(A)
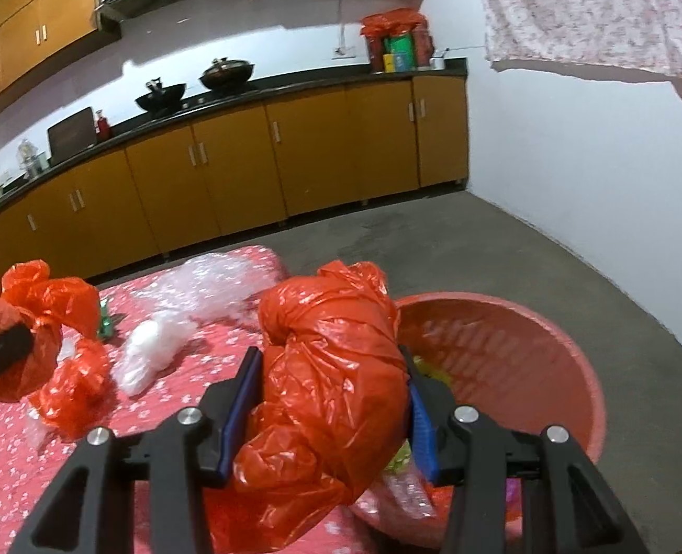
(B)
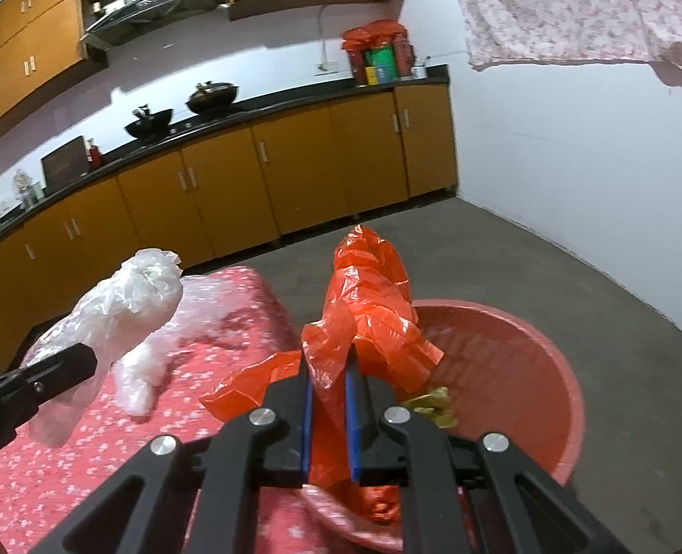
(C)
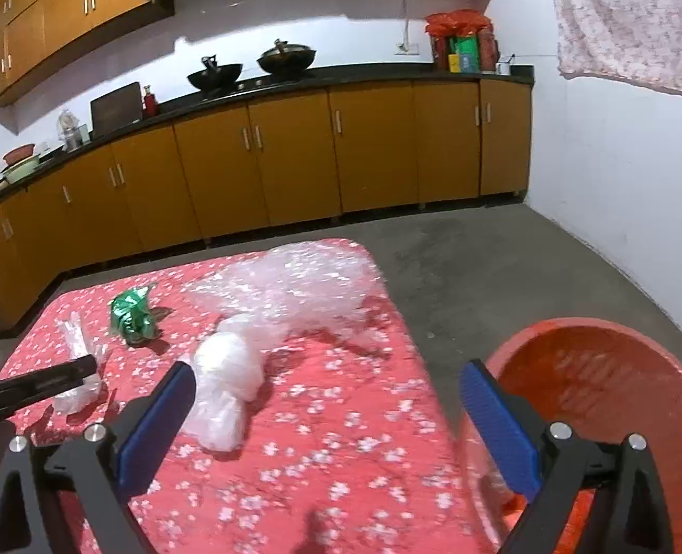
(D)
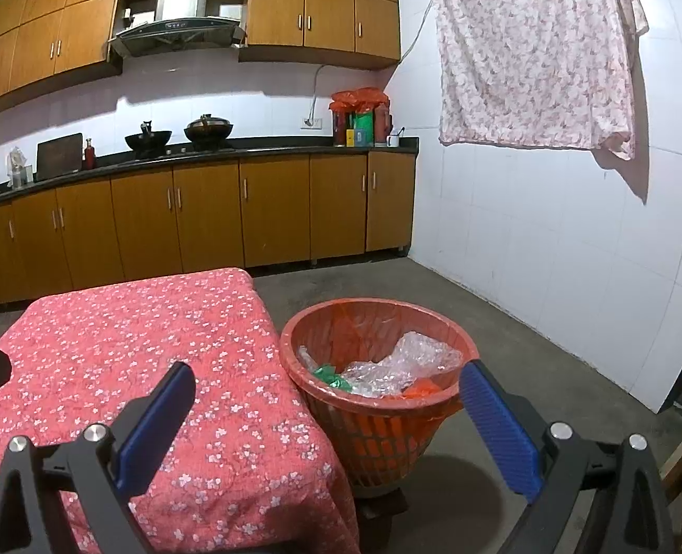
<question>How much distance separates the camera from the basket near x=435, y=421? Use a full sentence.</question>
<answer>In camera coordinates, the basket near x=435, y=421 has a depth of 0.319 m.</answer>
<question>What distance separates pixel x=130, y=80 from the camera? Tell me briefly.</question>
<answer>The z-distance from the camera to pixel x=130, y=80 is 1.497 m.</answer>
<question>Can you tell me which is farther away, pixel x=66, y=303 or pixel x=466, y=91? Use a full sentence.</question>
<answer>In this photo, of pixel x=66, y=303 and pixel x=466, y=91, the more distant one is pixel x=466, y=91.</answer>
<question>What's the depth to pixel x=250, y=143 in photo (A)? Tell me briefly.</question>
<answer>The scene depth at pixel x=250, y=143 in photo (A) is 1.412 m.</answer>
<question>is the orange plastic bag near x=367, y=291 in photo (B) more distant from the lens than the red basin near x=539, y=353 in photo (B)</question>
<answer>No.</answer>
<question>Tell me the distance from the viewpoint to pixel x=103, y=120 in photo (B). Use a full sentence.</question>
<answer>In camera coordinates, pixel x=103, y=120 in photo (B) has a depth of 1.442 m.</answer>
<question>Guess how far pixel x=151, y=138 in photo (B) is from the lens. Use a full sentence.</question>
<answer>From the lens, pixel x=151, y=138 in photo (B) is about 1.429 m away.</answer>
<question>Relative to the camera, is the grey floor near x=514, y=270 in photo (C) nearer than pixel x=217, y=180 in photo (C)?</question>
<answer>Yes.</answer>
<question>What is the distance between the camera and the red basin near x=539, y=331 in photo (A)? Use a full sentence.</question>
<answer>From where the picture was taken, the red basin near x=539, y=331 in photo (A) is about 0.291 m away.</answer>
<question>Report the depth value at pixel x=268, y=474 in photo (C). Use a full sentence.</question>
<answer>From where the picture was taken, pixel x=268, y=474 in photo (C) is about 0.173 m away.</answer>
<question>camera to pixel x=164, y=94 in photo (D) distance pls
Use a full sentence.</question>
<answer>The camera sees pixel x=164, y=94 in photo (D) at a depth of 1.646 m.</answer>
